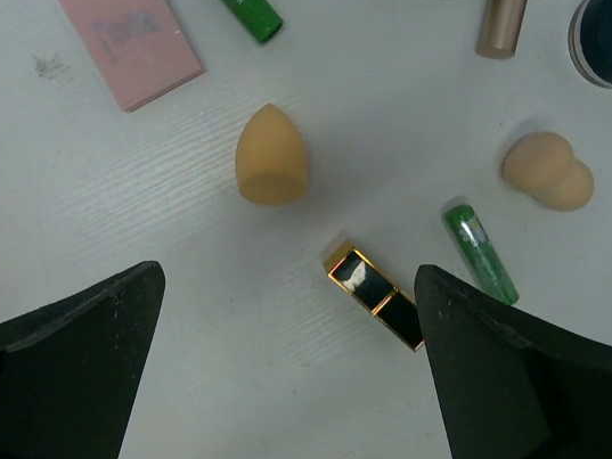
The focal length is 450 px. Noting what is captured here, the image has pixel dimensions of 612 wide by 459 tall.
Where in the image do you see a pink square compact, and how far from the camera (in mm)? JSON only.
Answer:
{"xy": [129, 26], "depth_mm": 242}

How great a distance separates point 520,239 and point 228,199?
187 millimetres

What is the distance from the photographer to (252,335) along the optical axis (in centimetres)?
28.2

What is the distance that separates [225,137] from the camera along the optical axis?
0.860ft

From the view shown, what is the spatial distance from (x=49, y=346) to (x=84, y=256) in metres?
0.199

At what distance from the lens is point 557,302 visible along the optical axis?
295 mm

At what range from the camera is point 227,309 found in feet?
0.912

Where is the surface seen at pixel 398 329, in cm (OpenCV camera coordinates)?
(5.5, 6.0, 26.7)

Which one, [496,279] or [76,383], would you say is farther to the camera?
[496,279]

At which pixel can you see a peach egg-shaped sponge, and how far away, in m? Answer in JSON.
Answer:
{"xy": [272, 156], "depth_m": 0.242}

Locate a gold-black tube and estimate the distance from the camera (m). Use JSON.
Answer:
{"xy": [377, 295], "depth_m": 0.262}

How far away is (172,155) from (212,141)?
0.025m

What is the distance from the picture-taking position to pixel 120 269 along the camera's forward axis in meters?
0.269

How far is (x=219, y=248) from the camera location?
272 millimetres

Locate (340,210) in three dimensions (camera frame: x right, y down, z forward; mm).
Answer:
(21, -12, 274)

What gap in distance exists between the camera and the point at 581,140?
0.280 metres

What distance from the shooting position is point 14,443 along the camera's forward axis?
76 mm

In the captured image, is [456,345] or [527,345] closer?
[527,345]

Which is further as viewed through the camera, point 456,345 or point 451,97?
point 451,97

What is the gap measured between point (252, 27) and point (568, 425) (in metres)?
0.238
